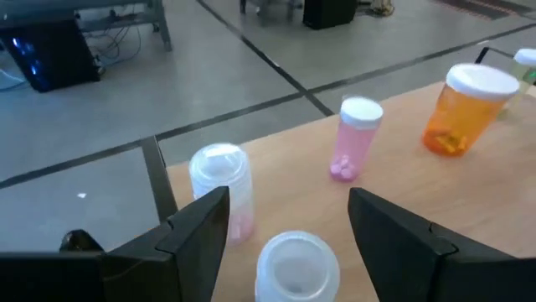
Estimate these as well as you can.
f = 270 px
Camera's-eye view: which sideways move, left or right, would carry the gripper clear of the pink bottle located at (362, 111)? Answer in JSON.
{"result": "left"}

Shifting the gripper to the camera's left: is that moving closer to the white bottle cap located at (479, 80)? Answer in JSON.
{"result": "no"}

With the camera turning leftward, would whatever is at the centre of the current view leave the shot earlier or later than the white bottle cap located at (479, 80)? Answer in JSON.
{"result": "later"}

Seen from the camera, to align the gripper with the pink bottle located at (362, 111), should I move the gripper left or right? Answer in JSON.
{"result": "right"}

